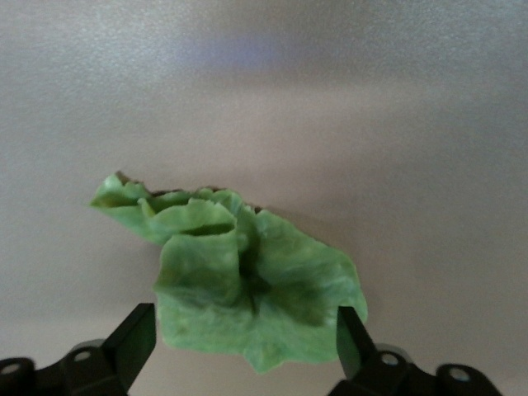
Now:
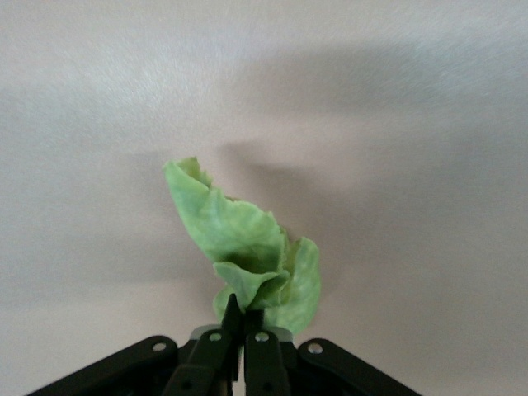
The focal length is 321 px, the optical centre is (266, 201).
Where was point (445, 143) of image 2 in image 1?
[514, 20]
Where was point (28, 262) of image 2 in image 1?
out of view
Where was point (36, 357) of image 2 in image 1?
out of view
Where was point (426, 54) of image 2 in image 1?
out of view
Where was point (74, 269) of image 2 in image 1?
out of view
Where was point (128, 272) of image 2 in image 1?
[49, 240]
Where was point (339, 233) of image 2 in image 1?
[340, 176]
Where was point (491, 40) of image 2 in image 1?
out of view
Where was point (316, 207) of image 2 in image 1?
[305, 136]
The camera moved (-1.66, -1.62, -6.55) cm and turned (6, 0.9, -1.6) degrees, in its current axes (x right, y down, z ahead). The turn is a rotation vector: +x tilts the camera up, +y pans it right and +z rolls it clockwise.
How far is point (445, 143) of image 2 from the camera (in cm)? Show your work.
Same point in image 1: (514, 20)
Lens distortion: small
Corrected for the turn = (514, 20) rotated by (-6, -0.9, 1.6) degrees = (498, 70)
Disparity in y = 70 - 143 = -73 px
Pixels from centre = 70 - 201 = -131 px
Depth = (focal length · move down - pixels from centre · move ahead) / disparity = (321 · (-1.62) - (-131) · (-6.55)) / (-73) = (-520.02 - 858.05) / (-73) = -1378.07 / (-73) = 18.9 cm
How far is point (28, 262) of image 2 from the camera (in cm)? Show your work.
Same point in image 1: out of view, so can't triangulate
Depth ≈ 21.8 cm
